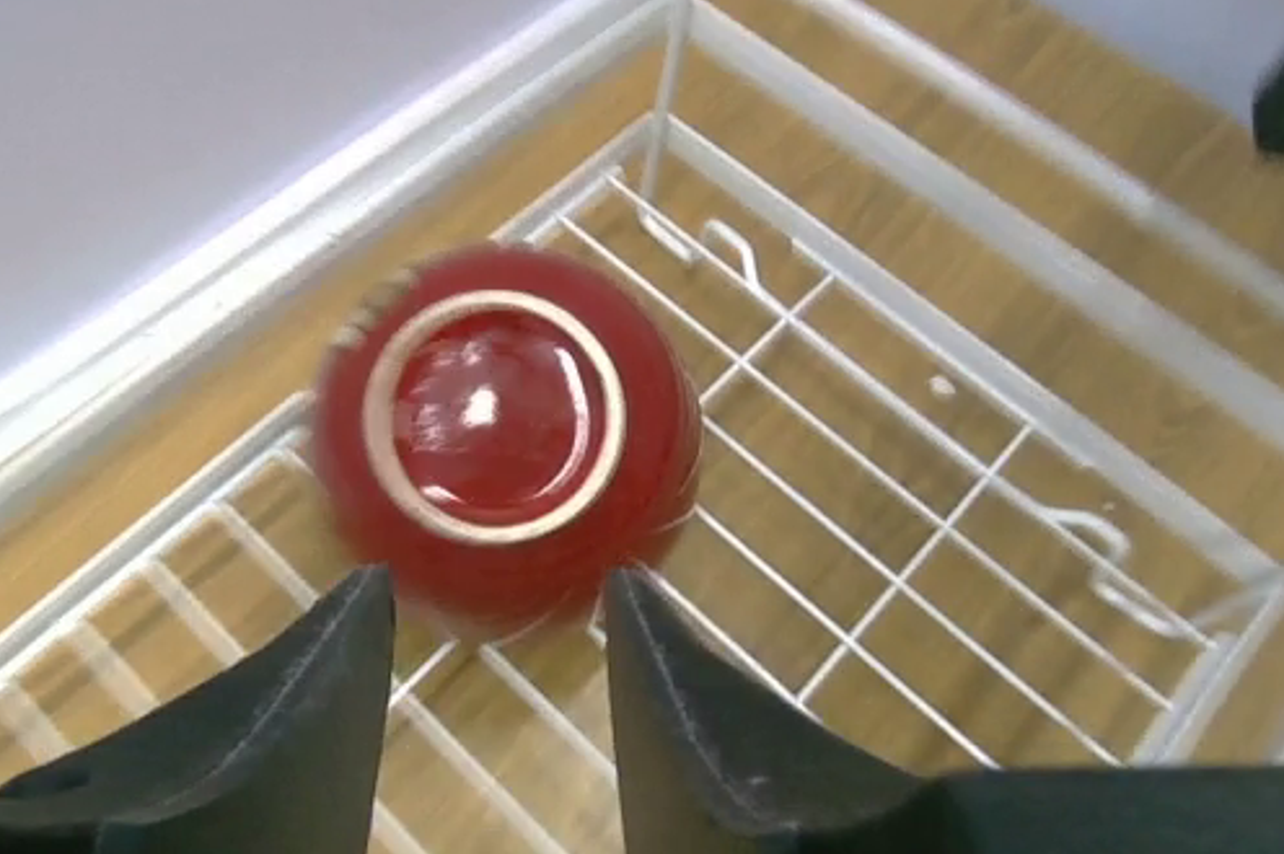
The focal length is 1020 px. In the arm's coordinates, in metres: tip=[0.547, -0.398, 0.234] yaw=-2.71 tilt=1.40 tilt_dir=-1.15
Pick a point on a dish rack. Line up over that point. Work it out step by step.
Dish rack: pixel (933, 552)
Going straight down, the gripper lands at: (495, 839)
Error right in the picture ≈ 0.155 m
Error up in the picture ≈ 0.098 m
Picture right, in the arm's axes = (cos(yaw), sin(yaw)) = (cos(-2.71), sin(-2.71)) = (-0.908, -0.418)
Picture up, in the arm's axes = (-sin(yaw), cos(yaw)) = (0.418, -0.908)
Move = error right × picture right + error up × picture up = 0.155 × (-0.908, -0.418) + 0.098 × (0.418, -0.908) = (-0.100, -0.154) m
Goal = tip + move = (0.547, -0.398) + (-0.100, -0.154) = (0.447, -0.552) m
Length of the move = √((-0.100)² + (-0.154)²) = 0.184 m
Lined up already (within 0.02 m)? 0.184 ≥ 0.02, so no
